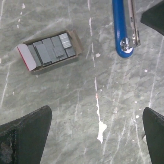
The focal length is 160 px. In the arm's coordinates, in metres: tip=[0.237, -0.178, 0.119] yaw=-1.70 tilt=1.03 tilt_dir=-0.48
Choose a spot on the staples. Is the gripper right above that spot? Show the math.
Staples: pixel (51, 48)
Where the gripper would land: (62, 104)
Offset right in the picture: about -0.021 m
Offset up in the picture: about 0.081 m
Picture right, in the arm's axes = (cos(yaw), sin(yaw)) = (cos(-1.70), sin(-1.70)) = (-0.129, -0.992)
Picture up, in the arm's axes = (-sin(yaw), cos(yaw)) = (0.992, -0.129)
Move = offset right * picture right + offset up * picture up = -0.021 * (-0.129, -0.992) + 0.081 * (0.992, -0.129) = (0.083, 0.010) m
New position = tip + move = (0.237, -0.178) + (0.083, 0.010) = (0.320, -0.168) m
Distance to move = sqrt(0.083^2 + 0.010^2) = 0.084 m
Lined up (within 0.02 m)? 0.084 >= 0.02, so no
